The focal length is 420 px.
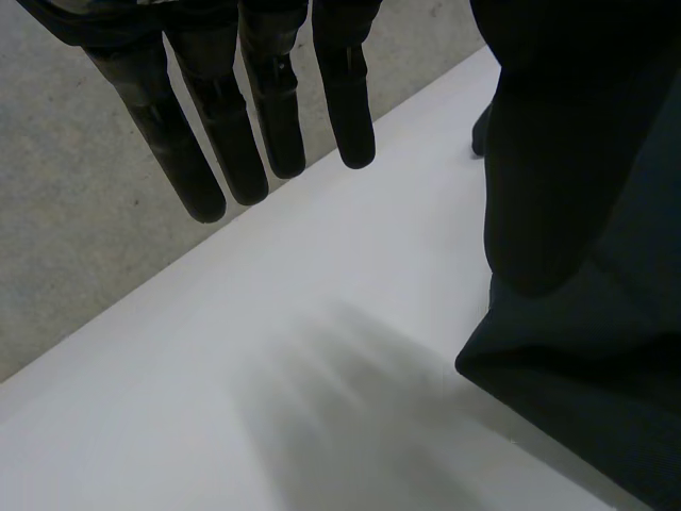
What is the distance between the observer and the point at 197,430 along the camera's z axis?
1.062 ft

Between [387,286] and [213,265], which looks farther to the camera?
[213,265]

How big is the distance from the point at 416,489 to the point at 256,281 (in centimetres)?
30.5

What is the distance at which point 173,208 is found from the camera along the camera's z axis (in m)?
0.624

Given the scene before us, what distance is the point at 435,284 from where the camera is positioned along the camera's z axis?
0.337 metres

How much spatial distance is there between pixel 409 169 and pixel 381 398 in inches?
13.10

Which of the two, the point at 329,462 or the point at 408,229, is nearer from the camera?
the point at 329,462

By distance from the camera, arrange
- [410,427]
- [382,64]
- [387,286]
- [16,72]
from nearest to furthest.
[410,427] → [387,286] → [16,72] → [382,64]

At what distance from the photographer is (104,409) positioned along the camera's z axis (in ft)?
1.304

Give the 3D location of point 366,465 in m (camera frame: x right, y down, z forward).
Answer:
(0.015, 0.121, 0.243)

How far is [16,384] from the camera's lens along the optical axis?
0.535 metres

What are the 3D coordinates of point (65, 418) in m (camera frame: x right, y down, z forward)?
(-0.277, 0.161, 0.415)

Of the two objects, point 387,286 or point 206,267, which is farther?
point 206,267

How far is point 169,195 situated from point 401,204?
1.171 feet

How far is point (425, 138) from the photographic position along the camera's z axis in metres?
0.585

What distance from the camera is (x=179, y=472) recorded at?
0.981 ft

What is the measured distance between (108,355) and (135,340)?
38 mm

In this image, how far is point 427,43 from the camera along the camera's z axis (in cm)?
77.3

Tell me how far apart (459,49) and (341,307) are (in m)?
0.672

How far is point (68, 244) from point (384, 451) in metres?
0.533

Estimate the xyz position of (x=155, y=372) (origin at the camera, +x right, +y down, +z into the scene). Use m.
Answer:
(-0.184, 0.112, 0.411)

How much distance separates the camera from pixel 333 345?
33.6 centimetres

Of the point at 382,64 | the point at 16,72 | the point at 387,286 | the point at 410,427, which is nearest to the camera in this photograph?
the point at 410,427
